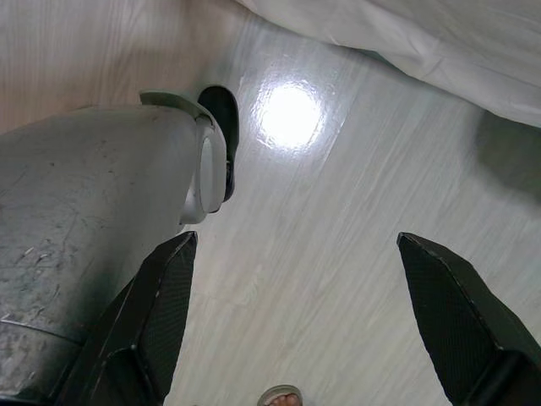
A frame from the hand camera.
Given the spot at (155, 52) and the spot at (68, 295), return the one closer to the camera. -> the spot at (68, 295)
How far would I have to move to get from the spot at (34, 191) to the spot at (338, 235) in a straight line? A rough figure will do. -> approximately 576 mm
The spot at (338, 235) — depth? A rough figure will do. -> approximately 634 mm
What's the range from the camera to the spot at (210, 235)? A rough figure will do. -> approximately 628 mm
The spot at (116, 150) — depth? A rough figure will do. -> approximately 130 mm
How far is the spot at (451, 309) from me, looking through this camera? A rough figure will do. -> approximately 81 mm
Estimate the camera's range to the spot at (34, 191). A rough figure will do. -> approximately 96 mm
